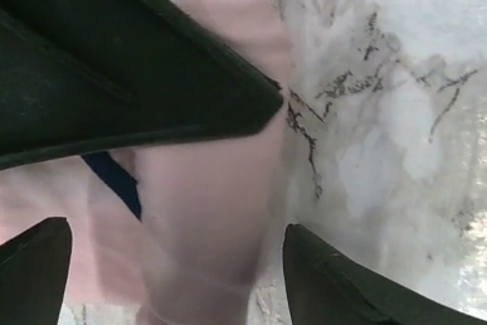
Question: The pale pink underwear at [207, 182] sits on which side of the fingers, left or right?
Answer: Right

